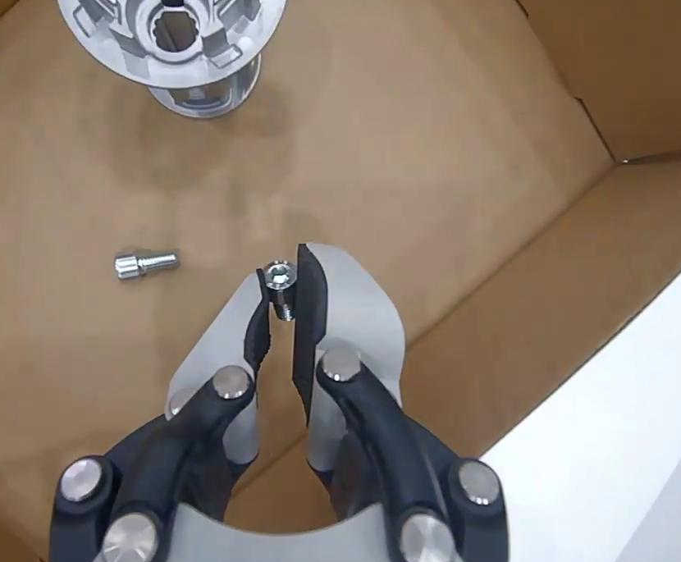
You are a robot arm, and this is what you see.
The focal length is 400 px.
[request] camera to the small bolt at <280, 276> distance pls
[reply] Roughly 11.9 cm.
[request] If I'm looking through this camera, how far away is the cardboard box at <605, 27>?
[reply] Roughly 13.0 cm.
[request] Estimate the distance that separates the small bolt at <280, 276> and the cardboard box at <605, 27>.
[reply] Roughly 13.7 cm.
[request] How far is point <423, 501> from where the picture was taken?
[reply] Roughly 6.6 cm.
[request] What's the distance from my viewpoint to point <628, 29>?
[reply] Roughly 12.6 cm.
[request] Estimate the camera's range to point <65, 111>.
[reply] Roughly 12.9 cm.
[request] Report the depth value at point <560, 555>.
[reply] Roughly 19.7 cm.
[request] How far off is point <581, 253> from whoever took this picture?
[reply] Roughly 15.1 cm.
